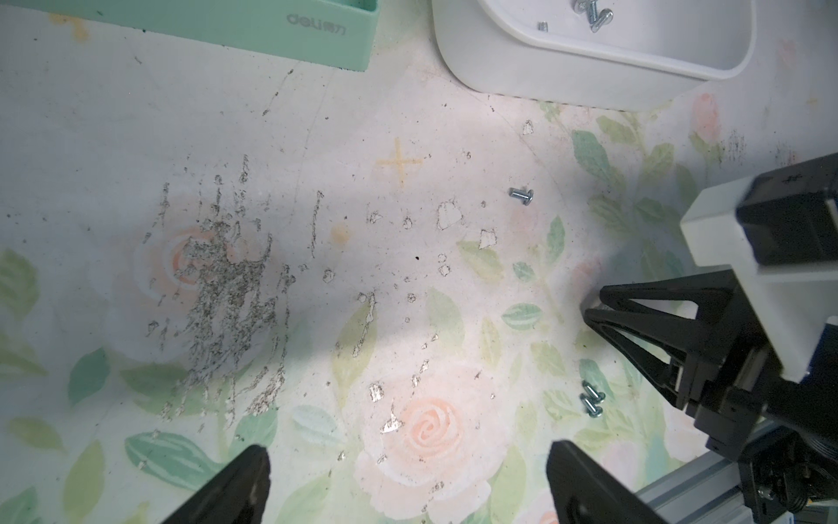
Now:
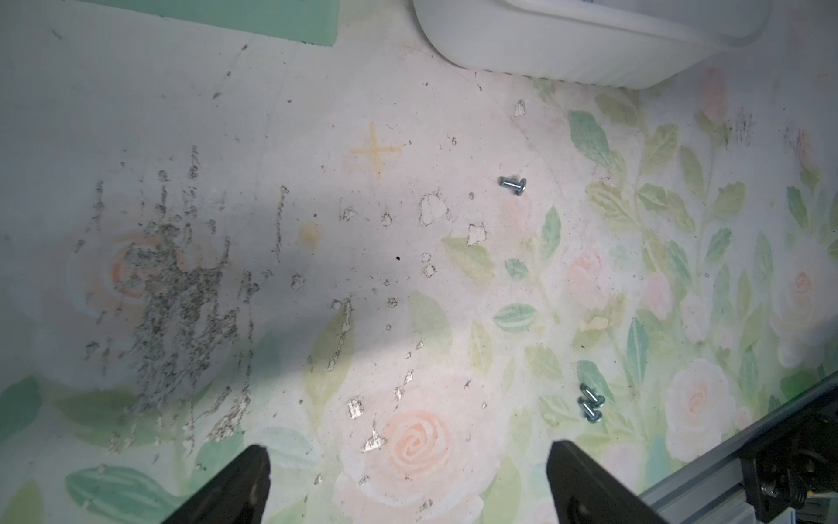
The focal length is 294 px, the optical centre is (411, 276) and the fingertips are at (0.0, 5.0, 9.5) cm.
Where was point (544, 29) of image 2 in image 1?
[551, 61]
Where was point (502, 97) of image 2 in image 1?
[512, 117]
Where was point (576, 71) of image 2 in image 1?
[578, 96]
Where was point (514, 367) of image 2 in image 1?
[520, 361]
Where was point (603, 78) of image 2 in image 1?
[603, 102]
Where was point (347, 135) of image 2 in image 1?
[375, 148]
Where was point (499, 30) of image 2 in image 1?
[511, 61]
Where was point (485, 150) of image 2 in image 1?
[496, 164]
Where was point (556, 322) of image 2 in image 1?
[560, 322]
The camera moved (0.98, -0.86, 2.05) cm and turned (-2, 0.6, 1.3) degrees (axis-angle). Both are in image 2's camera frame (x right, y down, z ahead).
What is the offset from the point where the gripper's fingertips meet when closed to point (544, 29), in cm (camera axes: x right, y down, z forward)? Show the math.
Match in image 1: (551, 61)
Lens distortion: small
With the camera's turn undone = (551, 61) rotated by (2, -0.6, -1.3) degrees = (546, 43)
Shift in y = 43 - 29 = 14 px
Pixels from centre = 43 - 276 = -233 px
Depth = (focal length * move down - pixels from centre * move ahead) / shift = (294 * (-0.86) - (-233) * 2.05) / 14 = (-252.84 - (-477.65)) / 14 = 224.81 / 14 = 16.1 cm
Right of the camera ≈ 7.3 cm
Down from the camera ≈ -12.7 cm
From the fingertips = (right, down, depth) - fingertips = (7.3, -12.7, 16.1) - (0.0, 5.0, 9.5) = (7.3, -17.7, 6.6) cm
Between the fingers? no
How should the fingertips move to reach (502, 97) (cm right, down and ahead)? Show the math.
Match in image 1: (512, 117)
Lens distortion: small
With the camera's turn undone = (512, 117) rotated by (2, -0.6, -1.3) degrees = (507, 102)
Shift in x = 507 - 502 = 5 px, too small to triangulate
Estimated depth ≈ 20.8 cm
Right of the camera ≈ 6.5 cm
Down from the camera ≈ -11.9 cm
From the fingertips = (right, down, depth) - fingertips = (6.5, -11.9, 20.8) - (0.0, 5.0, 9.5) = (6.5, -16.9, 11.3) cm
Between the fingers? no
